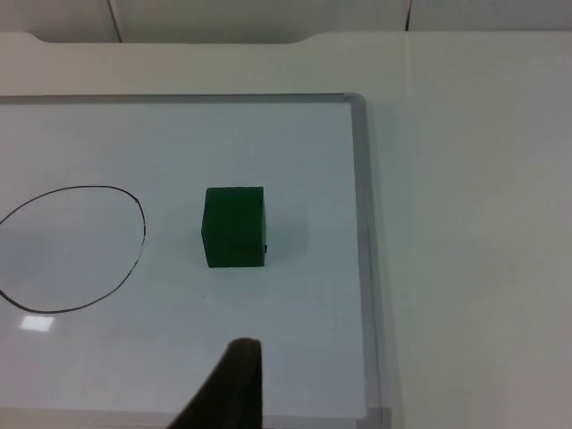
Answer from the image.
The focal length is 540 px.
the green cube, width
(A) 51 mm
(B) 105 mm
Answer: A
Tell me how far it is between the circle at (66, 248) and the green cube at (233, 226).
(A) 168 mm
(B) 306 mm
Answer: A
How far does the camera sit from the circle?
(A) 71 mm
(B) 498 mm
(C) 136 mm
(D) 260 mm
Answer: B
